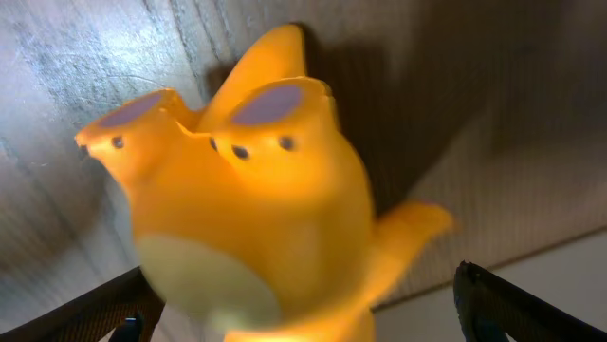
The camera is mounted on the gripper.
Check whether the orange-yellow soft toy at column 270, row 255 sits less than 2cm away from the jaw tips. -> no
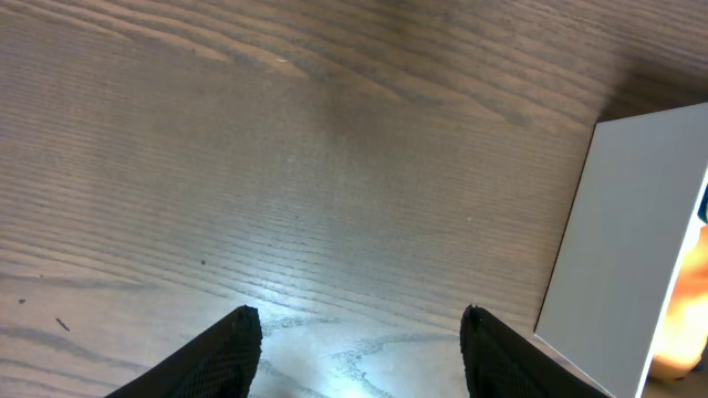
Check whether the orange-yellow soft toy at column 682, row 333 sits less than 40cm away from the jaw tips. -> yes
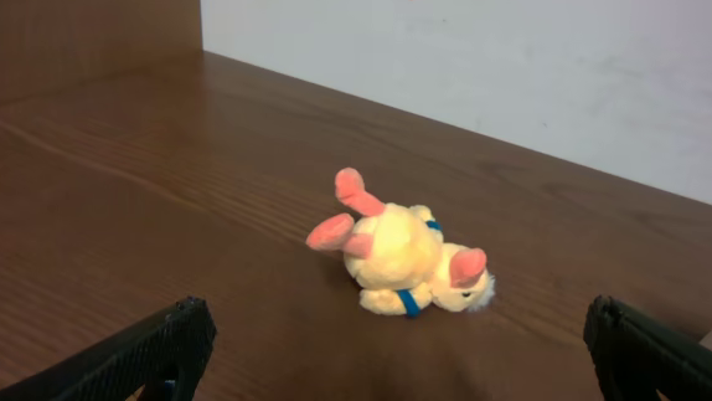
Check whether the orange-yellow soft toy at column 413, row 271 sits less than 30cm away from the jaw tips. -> yes
